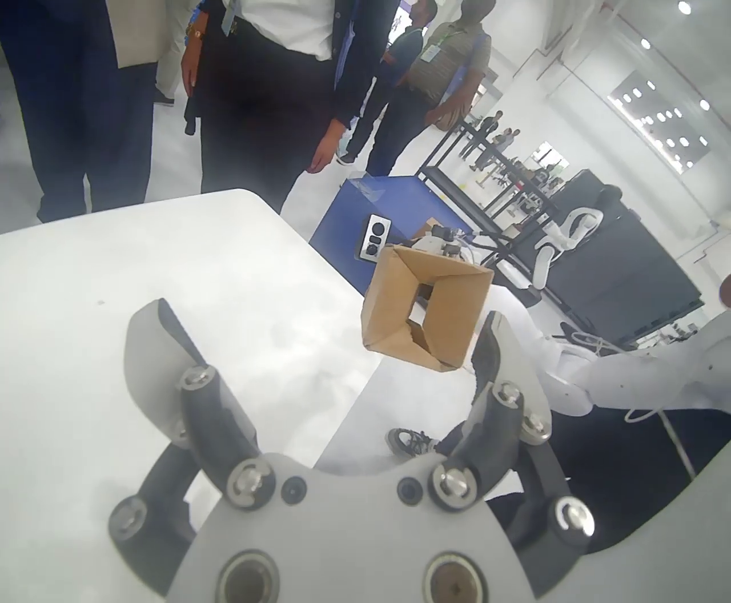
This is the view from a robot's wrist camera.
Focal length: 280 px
Please report the distance between the lens and the spot at pixel (230,257). Use millimeters. Answer in JSON.
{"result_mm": 594}
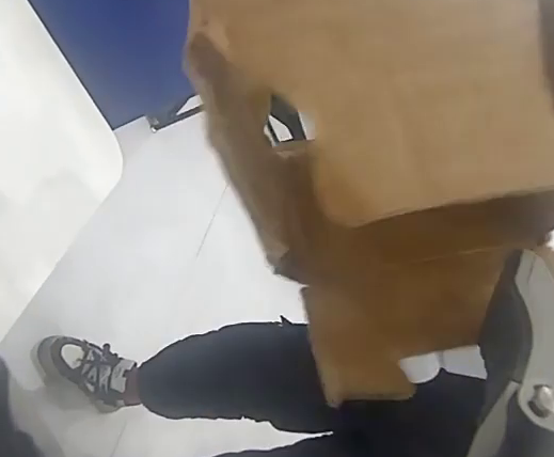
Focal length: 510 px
Please report the distance between the lens and the spot at pixel (193,269). Use millimeters. Answer in JSON.
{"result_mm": 2023}
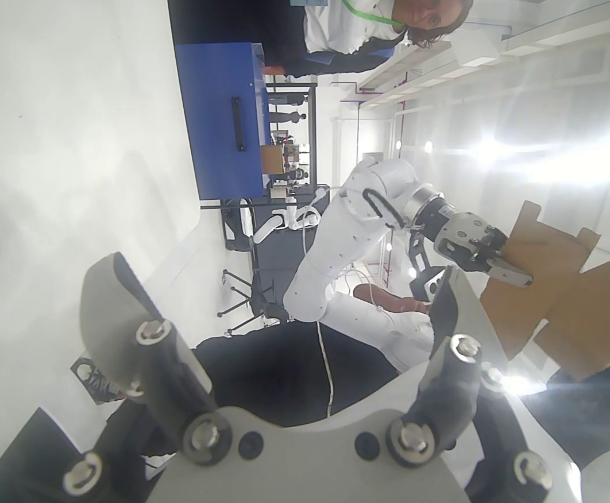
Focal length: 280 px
Please report the distance between the lens and the spot at pixel (571,6). Use millimeters. Answer in JSON.
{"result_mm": 2612}
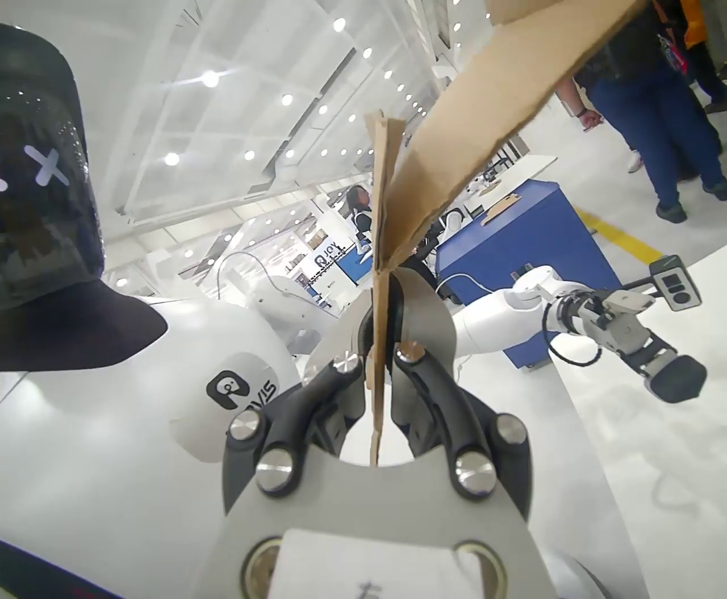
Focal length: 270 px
Please report the distance between the lens and the spot at pixel (612,206). Use millimeters. Answer in JSON.
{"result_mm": 2084}
